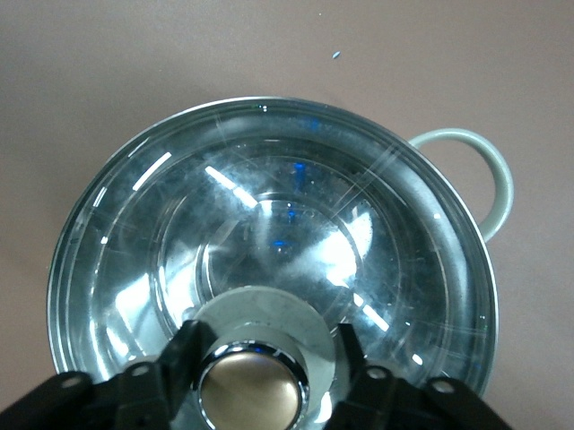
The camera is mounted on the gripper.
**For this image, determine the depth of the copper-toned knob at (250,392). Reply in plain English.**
From the look of it, the copper-toned knob at (250,392) is 13.1 cm from the camera.

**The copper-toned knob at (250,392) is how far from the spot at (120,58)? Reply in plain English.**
Measured point to point, the spot at (120,58) and the copper-toned knob at (250,392) are 29.5 cm apart.

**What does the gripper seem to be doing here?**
It seems to be grasping or releasing the knob of a lid.

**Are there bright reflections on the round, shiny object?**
Yes, there are bright reflections on it.

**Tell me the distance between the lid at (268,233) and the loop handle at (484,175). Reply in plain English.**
The lid at (268,233) and the loop handle at (484,175) are 19.4 cm apart.

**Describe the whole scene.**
A round pot with a shiny, see-through lid sits on a plain brownish surface, with a pale handle sticking out at the right. Black gripper fingers reach in from the bottom on either side of the lid's knob. Bright light reflections are scattered across the lid.

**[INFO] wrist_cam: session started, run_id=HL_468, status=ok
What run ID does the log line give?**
HL_468

